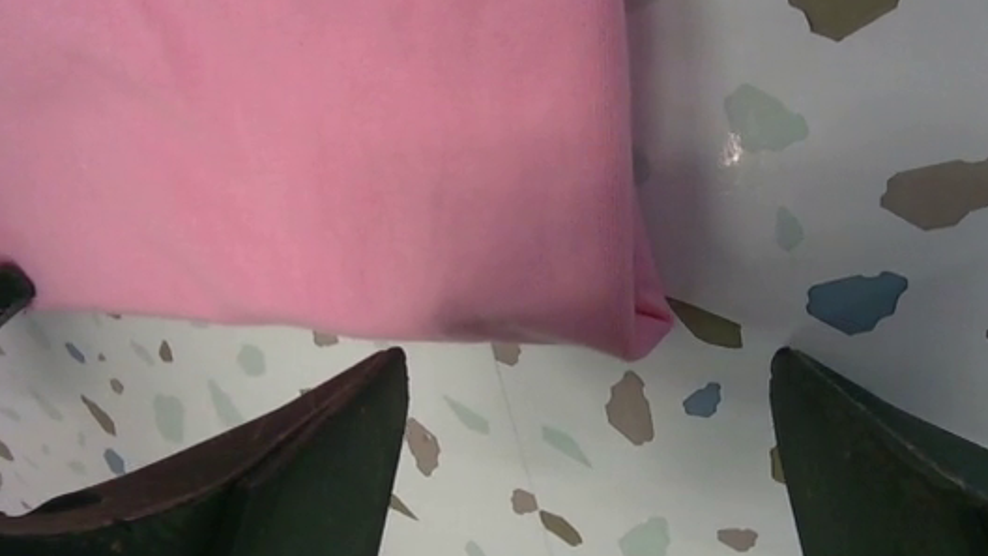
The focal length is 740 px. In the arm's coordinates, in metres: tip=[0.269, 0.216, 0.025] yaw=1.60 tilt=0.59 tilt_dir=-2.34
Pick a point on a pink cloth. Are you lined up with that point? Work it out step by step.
Pink cloth: pixel (304, 62)
Going straight down, the gripper lands at: (621, 330)
Error right in the picture ≈ -0.064 m
Error up in the picture ≈ 0.056 m
Picture right, in the arm's axes = (cos(yaw), sin(yaw)) = (cos(1.60), sin(1.60)) = (-0.029, 1.000)
Picture up, in the arm's axes = (-sin(yaw), cos(yaw)) = (-1.000, -0.029)
Move = error right × picture right + error up × picture up = -0.064 × (-0.029, 1.000) + 0.056 × (-1.000, -0.029) = (-0.054, -0.066) m
New position = tip + move = (0.269, 0.216) + (-0.054, -0.066) = (0.215, 0.150) m
Distance to move = √((-0.054)² + (-0.066)²) = 0.085 m
Lined up (within 0.02 m)? 0.085 ≥ 0.02, so no
